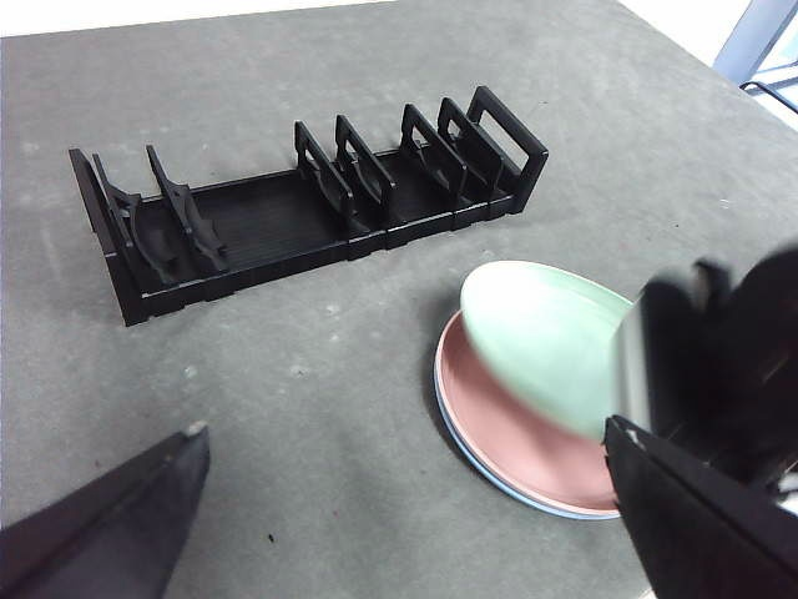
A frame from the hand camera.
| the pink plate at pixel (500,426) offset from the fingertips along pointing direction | 272 mm. |
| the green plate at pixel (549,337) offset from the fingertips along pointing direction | 302 mm. |
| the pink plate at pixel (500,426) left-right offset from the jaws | Right: 70 mm. |
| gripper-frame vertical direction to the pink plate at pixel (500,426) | Down. |
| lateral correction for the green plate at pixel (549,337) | Right. |
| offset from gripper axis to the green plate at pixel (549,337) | Right: 110 mm and down: 113 mm. |
